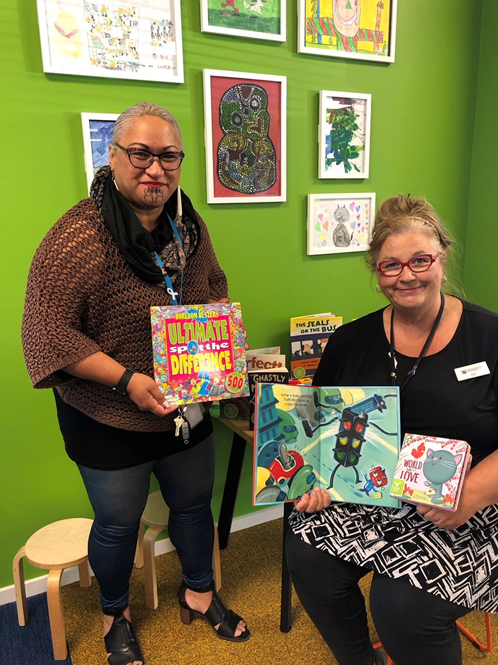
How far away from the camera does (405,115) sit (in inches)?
93.1

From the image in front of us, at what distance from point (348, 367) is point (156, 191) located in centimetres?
75

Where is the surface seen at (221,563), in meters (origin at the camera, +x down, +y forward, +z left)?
(1.02, 2.13, 0.12)

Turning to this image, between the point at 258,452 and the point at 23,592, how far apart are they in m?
1.18

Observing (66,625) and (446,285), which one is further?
(66,625)

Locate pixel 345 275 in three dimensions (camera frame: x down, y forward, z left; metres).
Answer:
(-0.28, 2.40, -0.48)

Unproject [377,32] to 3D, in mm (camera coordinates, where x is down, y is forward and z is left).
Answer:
(-1355, 2176, -583)

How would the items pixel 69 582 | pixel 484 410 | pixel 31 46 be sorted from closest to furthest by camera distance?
pixel 484 410 < pixel 31 46 < pixel 69 582

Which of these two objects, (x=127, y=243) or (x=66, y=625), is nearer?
(x=127, y=243)

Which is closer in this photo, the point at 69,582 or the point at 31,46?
the point at 31,46

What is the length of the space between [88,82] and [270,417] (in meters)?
1.34

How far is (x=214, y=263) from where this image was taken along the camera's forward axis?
1.68 metres

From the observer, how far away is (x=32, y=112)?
165 cm

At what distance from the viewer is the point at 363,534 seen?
1284 mm

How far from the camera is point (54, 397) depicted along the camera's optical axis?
5.62ft

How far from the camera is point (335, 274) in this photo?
7.78 feet

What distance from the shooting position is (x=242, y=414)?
2020 mm

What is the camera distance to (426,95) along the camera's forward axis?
2.39m

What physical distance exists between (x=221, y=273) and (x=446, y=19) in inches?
70.9

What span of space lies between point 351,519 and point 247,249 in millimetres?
1218

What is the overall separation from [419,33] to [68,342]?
2.20 metres

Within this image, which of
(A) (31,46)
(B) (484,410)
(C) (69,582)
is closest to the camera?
(B) (484,410)

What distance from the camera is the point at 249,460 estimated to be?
2.36 meters
